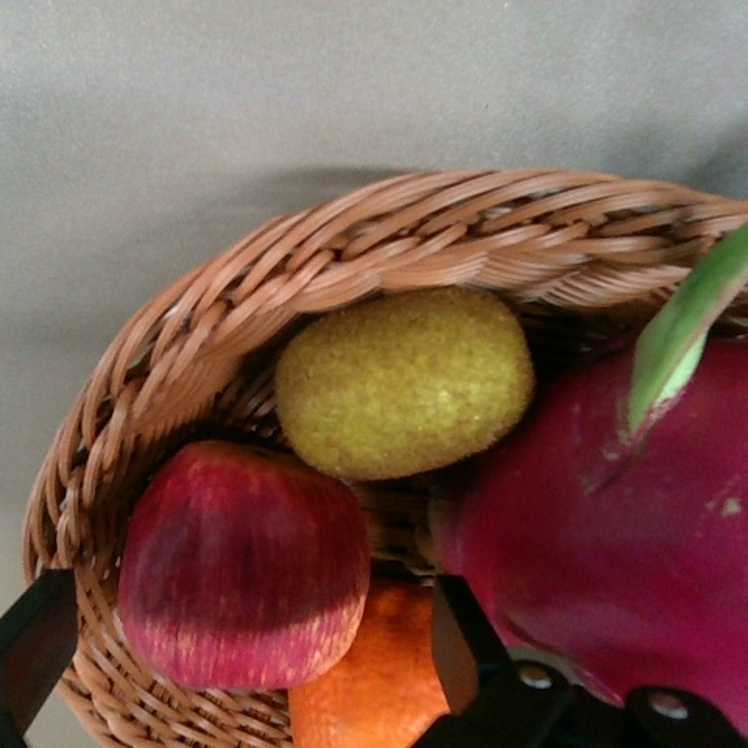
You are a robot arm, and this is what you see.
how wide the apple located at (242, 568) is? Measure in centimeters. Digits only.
6.7

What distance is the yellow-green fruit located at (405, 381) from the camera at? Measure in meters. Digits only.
0.136

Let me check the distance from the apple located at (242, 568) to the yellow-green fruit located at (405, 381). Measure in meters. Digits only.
0.061

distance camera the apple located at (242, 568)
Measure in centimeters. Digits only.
14.9

